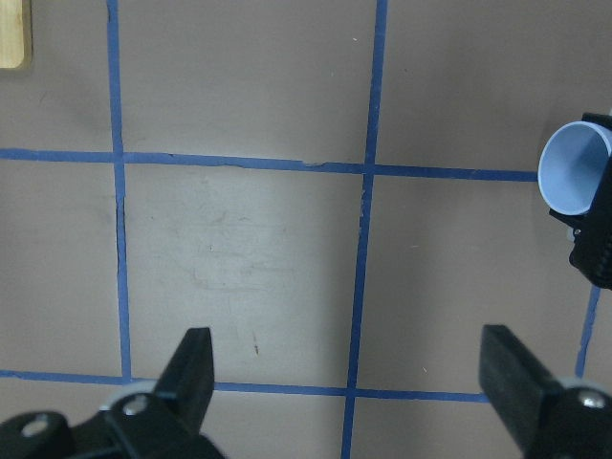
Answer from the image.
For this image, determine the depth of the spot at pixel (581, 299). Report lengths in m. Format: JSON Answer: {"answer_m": 0.455}
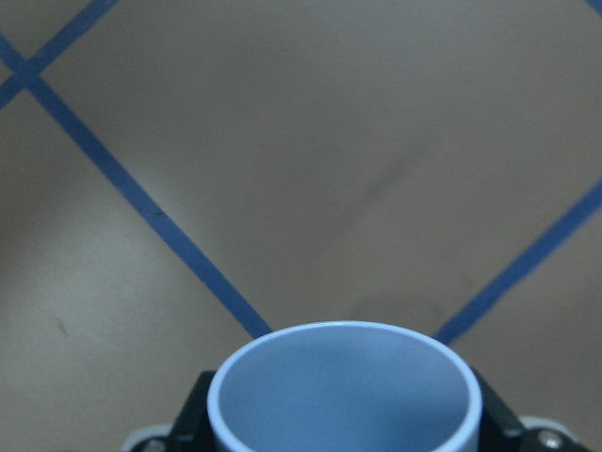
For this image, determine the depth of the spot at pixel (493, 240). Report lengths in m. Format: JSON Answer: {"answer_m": 0.218}
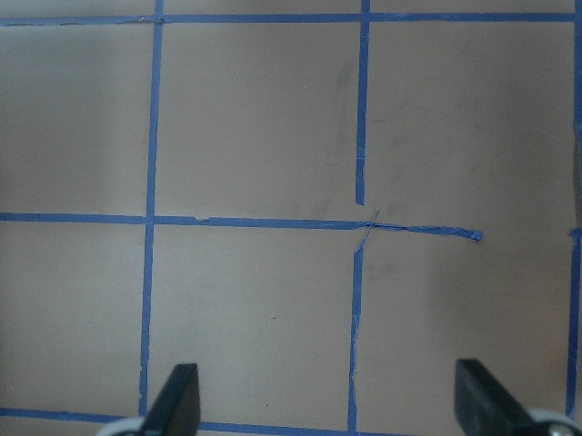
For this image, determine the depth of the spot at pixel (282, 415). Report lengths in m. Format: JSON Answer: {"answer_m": 0.486}
